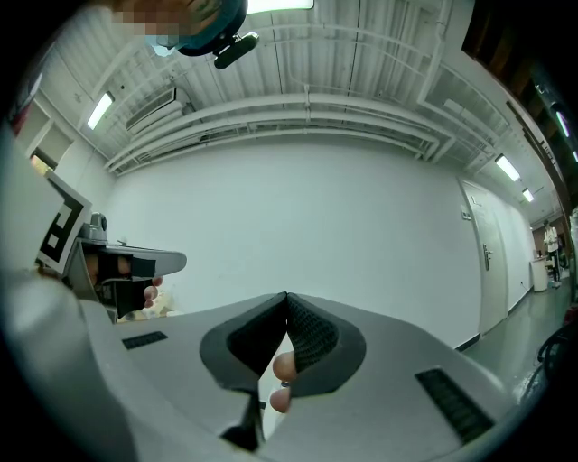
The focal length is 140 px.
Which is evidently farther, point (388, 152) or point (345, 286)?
point (388, 152)

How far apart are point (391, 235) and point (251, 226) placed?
3.614 ft

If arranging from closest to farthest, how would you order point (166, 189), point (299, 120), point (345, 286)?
point (345, 286) → point (299, 120) → point (166, 189)

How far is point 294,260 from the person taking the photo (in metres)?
0.93

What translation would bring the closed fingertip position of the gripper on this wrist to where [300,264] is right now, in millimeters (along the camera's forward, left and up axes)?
(807, -81, -201)

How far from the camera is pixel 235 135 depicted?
133.6cm

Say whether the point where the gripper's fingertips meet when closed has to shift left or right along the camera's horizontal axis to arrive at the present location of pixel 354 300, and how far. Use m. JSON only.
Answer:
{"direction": "right", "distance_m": 0.437}

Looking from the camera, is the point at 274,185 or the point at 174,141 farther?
the point at 174,141

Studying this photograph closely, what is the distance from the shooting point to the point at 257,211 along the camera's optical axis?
43.07 inches

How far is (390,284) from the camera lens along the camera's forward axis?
0.79 meters

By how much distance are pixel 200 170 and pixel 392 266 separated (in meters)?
2.11

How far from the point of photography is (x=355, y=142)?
4.227ft

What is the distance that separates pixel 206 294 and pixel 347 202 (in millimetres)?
1335

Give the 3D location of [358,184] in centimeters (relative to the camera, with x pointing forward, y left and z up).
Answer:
(109.3, -60.3, 38.3)

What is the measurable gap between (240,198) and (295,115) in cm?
93.1

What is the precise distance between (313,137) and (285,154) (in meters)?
0.42

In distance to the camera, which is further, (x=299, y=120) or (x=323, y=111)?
(x=299, y=120)

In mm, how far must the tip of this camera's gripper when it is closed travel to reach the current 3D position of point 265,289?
873

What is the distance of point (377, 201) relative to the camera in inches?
40.16

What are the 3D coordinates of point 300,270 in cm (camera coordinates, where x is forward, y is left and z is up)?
(90.1, -7.4, -28.8)

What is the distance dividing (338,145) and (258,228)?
1194 mm

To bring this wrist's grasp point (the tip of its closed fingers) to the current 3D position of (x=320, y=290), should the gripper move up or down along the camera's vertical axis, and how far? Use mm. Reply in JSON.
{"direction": "down", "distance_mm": 358}

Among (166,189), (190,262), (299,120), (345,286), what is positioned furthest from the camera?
(166,189)

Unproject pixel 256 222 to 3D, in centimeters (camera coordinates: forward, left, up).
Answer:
(106.2, 26.6, 4.4)

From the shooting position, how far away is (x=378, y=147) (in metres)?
1.24

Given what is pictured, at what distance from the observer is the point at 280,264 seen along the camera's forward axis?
92.9cm

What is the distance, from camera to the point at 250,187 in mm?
1192
